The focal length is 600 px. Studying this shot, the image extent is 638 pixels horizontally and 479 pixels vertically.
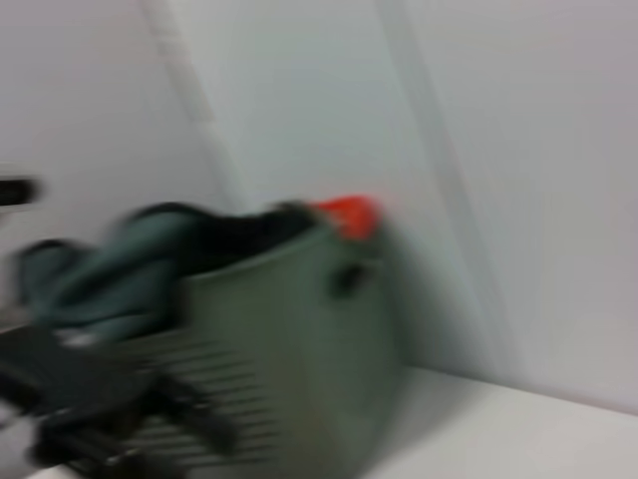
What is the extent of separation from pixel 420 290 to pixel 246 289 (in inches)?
8.65

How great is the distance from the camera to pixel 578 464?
0.436m

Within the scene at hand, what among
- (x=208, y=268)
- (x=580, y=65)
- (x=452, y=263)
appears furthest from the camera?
(x=452, y=263)

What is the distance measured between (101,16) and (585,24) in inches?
23.17

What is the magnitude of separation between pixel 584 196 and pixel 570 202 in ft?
0.040

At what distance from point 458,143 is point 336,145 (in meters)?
0.160

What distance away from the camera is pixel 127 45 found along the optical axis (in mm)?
760

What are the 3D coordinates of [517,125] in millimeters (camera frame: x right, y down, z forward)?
(137, -83, 433)

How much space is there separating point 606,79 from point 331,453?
33.6 centimetres

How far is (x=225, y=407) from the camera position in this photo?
476 mm

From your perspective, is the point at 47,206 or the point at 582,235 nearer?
the point at 582,235

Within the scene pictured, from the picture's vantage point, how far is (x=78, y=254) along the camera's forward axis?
0.504 metres

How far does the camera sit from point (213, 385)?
1.551ft

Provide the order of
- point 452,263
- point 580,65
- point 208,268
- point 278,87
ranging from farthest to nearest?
point 278,87, point 452,263, point 208,268, point 580,65

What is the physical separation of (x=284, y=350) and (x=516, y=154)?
0.227 metres

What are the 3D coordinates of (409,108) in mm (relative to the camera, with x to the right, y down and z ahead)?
(71, -112, 511)

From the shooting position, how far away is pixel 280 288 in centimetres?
45.3

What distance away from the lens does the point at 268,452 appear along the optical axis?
1.581 feet

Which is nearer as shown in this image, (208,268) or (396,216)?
(208,268)

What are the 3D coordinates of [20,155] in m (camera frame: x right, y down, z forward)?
(-0.349, -0.098, 0.699)

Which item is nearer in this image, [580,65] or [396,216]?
[580,65]

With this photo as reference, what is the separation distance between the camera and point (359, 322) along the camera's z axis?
534 millimetres

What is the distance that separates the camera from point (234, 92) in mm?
727
